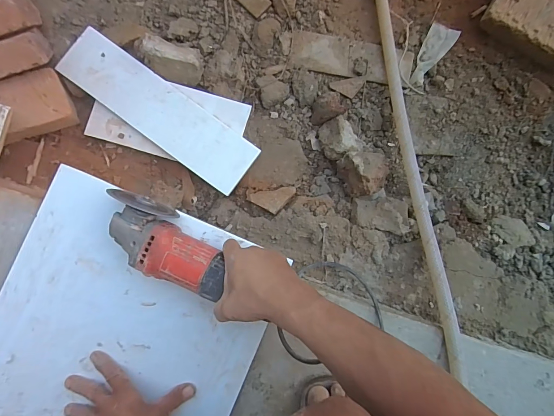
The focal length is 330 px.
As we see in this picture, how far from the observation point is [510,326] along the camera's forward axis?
0.524 metres

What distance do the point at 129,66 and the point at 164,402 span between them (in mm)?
521

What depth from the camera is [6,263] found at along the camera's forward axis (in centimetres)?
51.5

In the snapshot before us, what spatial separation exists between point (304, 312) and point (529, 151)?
570mm

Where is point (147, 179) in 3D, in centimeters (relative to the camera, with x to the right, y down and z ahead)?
(-22.2, -5.2, 58.1)

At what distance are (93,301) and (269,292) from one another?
0.293 metres

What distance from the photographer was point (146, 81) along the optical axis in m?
0.562

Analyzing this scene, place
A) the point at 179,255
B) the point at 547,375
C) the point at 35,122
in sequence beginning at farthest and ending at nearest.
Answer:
1. the point at 35,122
2. the point at 547,375
3. the point at 179,255

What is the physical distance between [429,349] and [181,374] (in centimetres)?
36.0

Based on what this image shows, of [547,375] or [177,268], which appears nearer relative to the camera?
[177,268]

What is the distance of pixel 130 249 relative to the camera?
1.401 feet

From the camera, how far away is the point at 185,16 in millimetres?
602

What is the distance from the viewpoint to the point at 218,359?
490 millimetres

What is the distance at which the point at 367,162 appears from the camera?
1.793 feet

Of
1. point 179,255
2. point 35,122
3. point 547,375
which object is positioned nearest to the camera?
point 179,255

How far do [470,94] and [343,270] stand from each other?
0.421 metres

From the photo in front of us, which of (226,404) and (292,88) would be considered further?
(292,88)

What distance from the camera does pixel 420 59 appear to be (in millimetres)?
597

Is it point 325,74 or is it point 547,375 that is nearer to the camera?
point 547,375

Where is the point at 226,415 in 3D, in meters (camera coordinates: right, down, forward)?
(-0.070, 0.293, 0.489)

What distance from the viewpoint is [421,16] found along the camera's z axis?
23.66 inches

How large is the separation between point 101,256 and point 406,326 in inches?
17.99

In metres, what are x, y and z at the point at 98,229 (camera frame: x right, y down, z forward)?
(-0.257, 0.029, 0.496)
